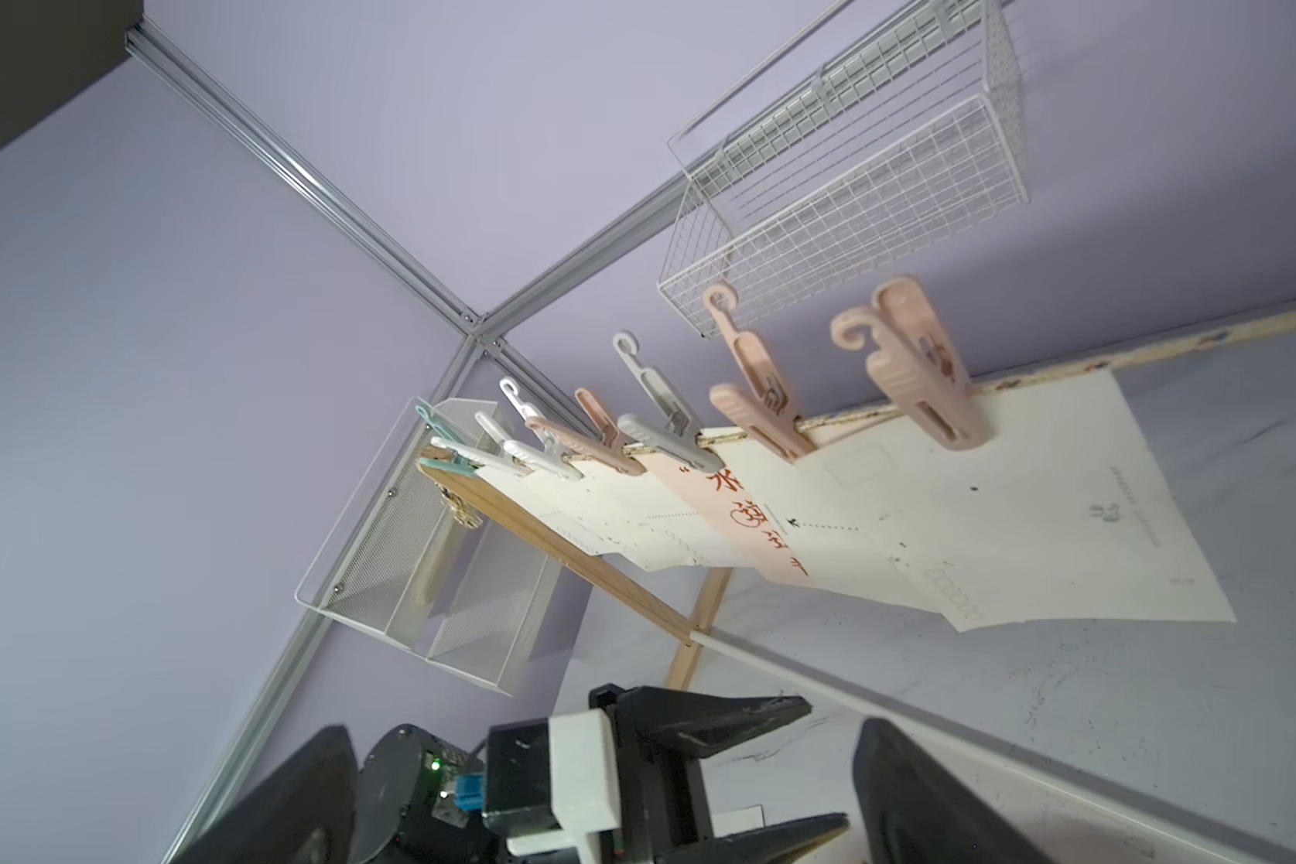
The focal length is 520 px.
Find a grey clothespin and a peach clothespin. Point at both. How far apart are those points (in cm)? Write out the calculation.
Grey clothespin: at (671, 439), depth ~ 24.4 cm
Peach clothespin: at (918, 372), depth ~ 14.9 cm
Difference in the image plane ~ 5.9 cm
Depth difference = 24.4 - 14.9 = 9.5 cm
Straight-line distance = sqrt(difference in the image plane**2 + depth difference**2) = sqrt(5.9**2 + 9.5**2) = 11.2 cm
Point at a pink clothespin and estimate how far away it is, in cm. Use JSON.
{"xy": [764, 414], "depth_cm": 20.0}
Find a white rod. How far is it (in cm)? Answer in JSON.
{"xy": [1130, 817], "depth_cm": 37.2}
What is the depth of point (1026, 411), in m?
0.156
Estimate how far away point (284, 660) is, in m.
0.657
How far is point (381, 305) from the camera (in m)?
0.827
